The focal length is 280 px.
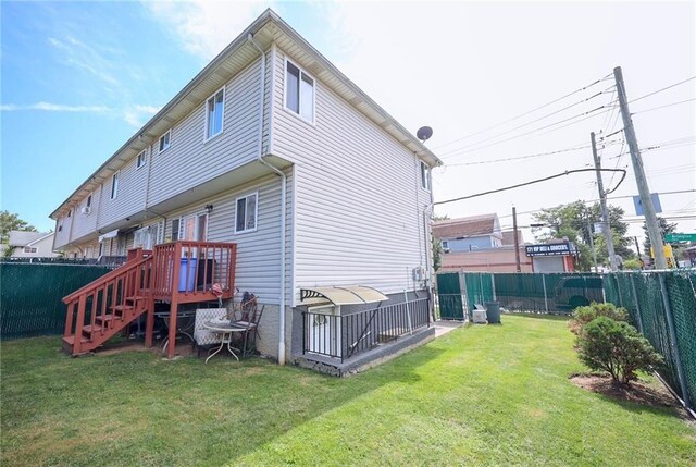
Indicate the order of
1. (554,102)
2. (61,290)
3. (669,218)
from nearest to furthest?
(61,290) → (554,102) → (669,218)

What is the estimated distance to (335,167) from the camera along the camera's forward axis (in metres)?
7.91

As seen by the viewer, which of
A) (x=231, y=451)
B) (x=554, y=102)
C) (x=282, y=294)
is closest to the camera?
(x=231, y=451)

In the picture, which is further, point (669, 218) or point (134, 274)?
point (669, 218)

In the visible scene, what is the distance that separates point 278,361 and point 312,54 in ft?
23.4

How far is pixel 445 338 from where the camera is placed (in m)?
8.78

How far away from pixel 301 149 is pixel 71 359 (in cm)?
674

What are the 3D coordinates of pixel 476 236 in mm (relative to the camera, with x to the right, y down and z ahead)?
(14045, 356, 30875)

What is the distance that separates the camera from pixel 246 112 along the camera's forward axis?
22.5 ft

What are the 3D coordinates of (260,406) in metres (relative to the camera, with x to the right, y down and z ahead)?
(-1.21, 2.40, 3.93)

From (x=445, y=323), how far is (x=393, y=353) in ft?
19.1

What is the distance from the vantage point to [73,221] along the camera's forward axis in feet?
62.9

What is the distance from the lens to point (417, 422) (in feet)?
11.5

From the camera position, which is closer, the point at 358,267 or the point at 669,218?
the point at 358,267

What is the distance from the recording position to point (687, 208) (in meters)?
21.5

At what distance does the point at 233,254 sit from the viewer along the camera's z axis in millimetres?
7676

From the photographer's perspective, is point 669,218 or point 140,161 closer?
point 140,161

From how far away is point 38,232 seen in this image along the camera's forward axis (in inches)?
1797

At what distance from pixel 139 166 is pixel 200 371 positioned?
401 inches

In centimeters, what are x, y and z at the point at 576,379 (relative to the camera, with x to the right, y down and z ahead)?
(404, 257, 500)

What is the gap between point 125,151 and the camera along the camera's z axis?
1196 cm

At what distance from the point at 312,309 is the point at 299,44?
622cm

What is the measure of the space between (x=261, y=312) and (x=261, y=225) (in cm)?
212
